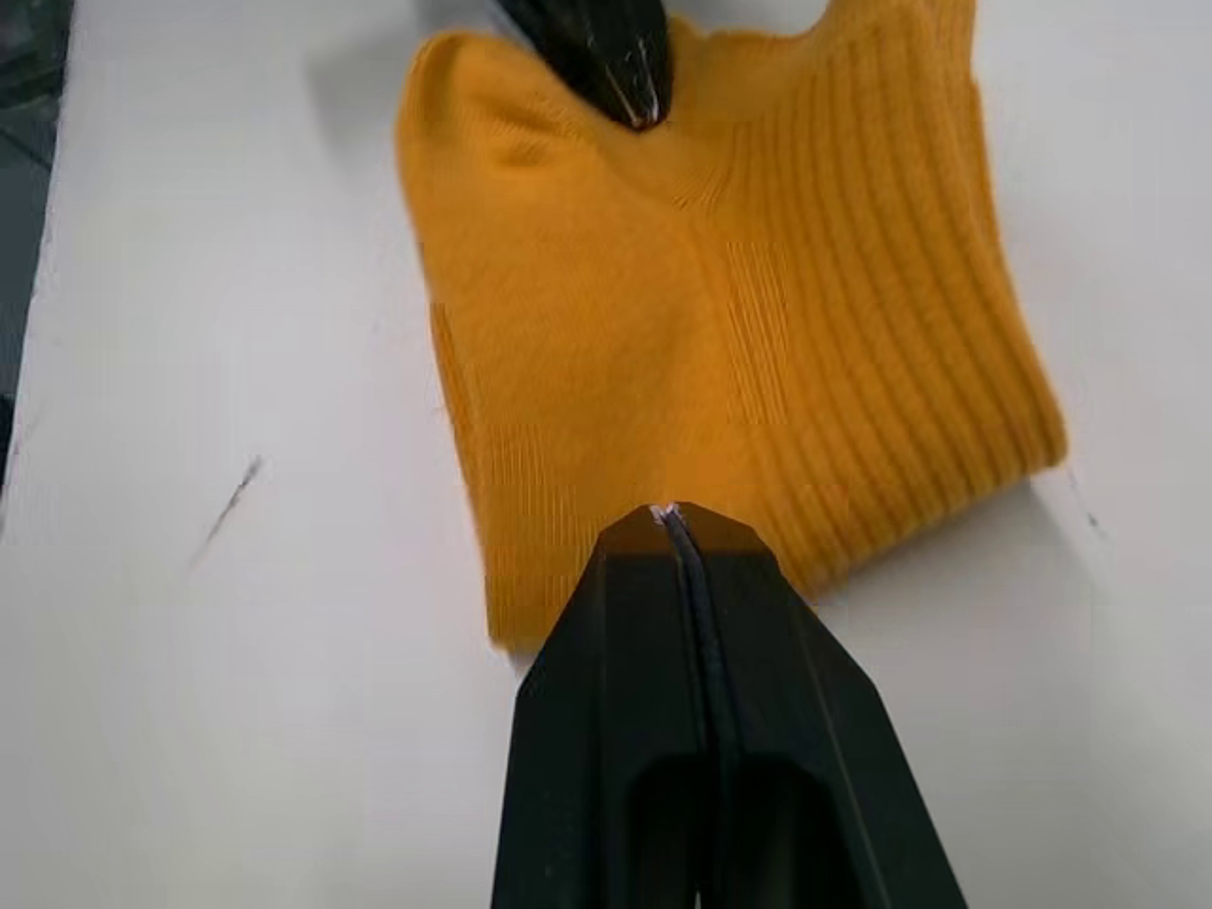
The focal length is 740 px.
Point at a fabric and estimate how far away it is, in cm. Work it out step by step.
Position in the image: (743, 311)
Endpoints: (437, 351), (999, 243)
Span in the image = √((999 − 437)² + (351 − 243)²) = 572 px
True span ≈ 8.3 cm
Distance = focal length × true span ÷ span in the image = 740 × 8.3 ÷ 572 = 10.7 cm
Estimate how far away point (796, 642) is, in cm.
6.6
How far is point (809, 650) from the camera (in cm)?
6.5
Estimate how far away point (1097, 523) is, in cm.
10.0
